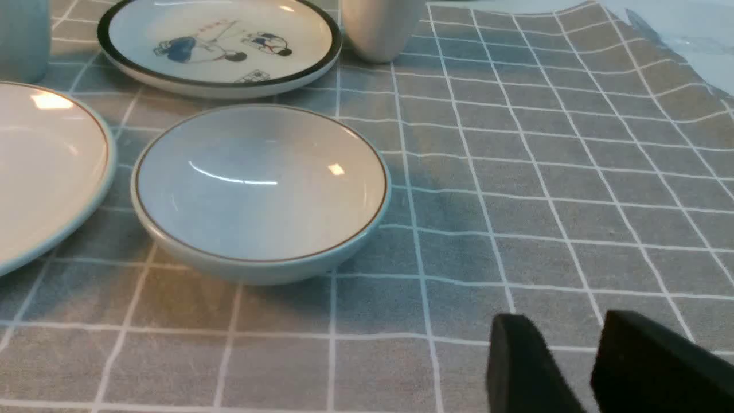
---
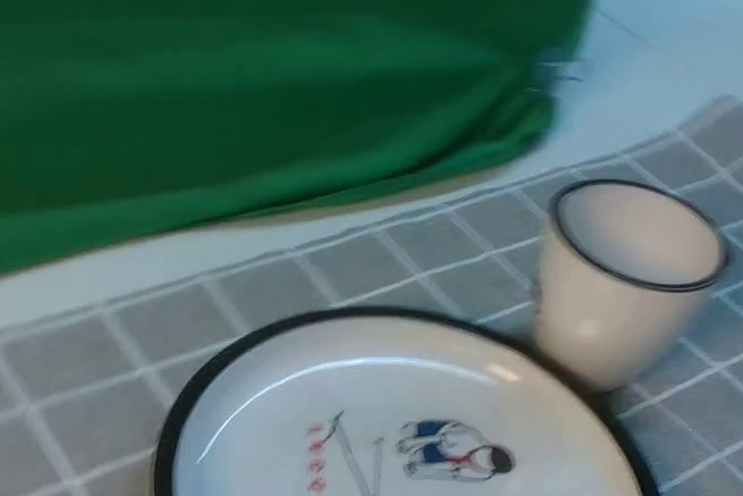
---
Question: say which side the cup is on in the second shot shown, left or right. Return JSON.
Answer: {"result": "right"}

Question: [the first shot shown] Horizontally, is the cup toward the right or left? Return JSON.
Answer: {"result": "left"}

